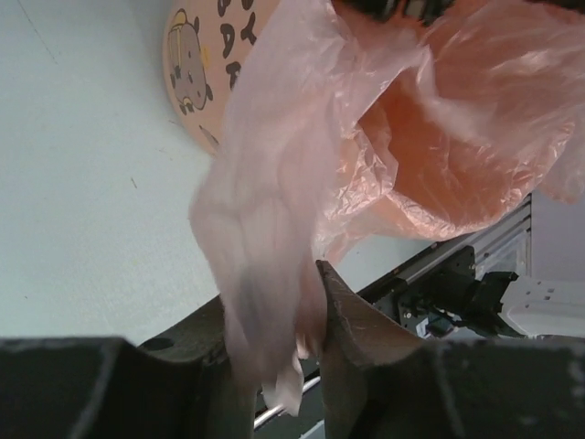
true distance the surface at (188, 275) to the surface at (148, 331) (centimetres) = 7
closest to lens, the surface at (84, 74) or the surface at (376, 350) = surface at (376, 350)
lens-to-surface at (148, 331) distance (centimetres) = 38
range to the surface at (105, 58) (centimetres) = 32
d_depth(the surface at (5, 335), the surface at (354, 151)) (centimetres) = 15
